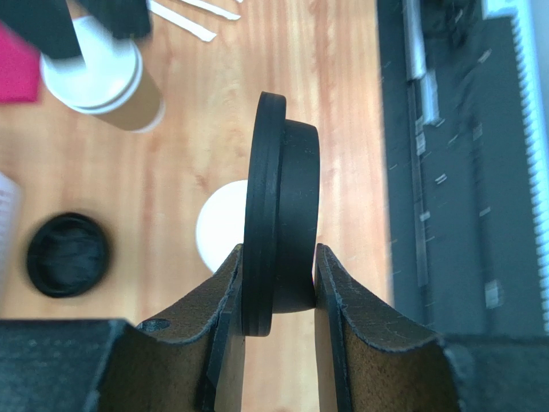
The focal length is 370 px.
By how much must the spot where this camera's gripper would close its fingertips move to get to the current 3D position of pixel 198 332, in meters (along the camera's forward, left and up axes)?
(-0.080, 0.018, -0.003)

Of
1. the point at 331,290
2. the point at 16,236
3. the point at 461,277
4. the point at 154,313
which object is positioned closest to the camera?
the point at 331,290

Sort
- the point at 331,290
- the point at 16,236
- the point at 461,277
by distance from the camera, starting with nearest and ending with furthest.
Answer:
the point at 331,290, the point at 461,277, the point at 16,236

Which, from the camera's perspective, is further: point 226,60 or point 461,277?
point 226,60

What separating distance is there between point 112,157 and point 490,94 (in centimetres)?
43.4

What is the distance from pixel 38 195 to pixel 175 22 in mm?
265

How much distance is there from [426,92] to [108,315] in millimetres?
432

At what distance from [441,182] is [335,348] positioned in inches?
14.28

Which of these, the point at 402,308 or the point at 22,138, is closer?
the point at 402,308

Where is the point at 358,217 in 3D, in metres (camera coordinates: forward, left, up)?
(0.400, -0.092, -0.012)

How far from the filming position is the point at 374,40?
430 mm

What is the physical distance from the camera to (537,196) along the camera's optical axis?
0.377 m

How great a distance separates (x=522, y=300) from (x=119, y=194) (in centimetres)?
44.8

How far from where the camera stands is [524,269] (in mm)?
368

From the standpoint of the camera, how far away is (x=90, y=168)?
0.441 meters

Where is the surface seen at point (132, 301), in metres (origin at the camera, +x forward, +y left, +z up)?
(0.412, 0.157, -0.105)

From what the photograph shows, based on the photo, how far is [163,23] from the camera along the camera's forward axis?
0.461m

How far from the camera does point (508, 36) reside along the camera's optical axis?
40.7 cm

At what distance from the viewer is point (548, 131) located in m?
0.388

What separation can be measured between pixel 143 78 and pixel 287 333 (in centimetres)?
29.5

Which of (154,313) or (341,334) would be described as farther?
(154,313)

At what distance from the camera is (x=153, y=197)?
42.8 cm

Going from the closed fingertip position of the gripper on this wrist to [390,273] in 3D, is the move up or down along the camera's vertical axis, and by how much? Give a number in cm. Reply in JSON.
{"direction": "down", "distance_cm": 5.1}

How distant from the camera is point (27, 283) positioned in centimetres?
42.8

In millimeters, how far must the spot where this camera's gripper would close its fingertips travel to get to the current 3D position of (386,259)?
270

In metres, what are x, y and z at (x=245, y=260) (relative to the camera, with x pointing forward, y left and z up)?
(0.101, 0.008, -0.015)

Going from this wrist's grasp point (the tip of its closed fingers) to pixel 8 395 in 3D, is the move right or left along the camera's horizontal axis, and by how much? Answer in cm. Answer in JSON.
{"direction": "left", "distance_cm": 2.5}
